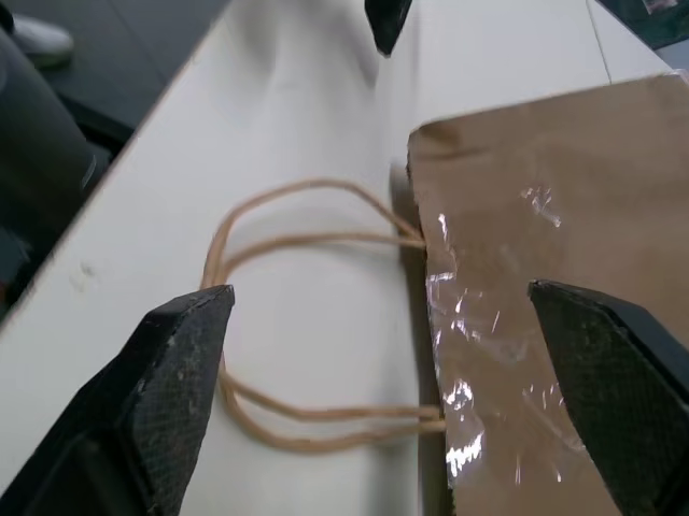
the handles at pixel (306, 413) distance from lens ... 14.6 cm
farther target (the spot at (423, 458), the spot at (579, 113)) ... The spot at (579, 113)
Euclidean the handles at pixel (306, 413)–the spot at (579, 113) ... 17.7 cm
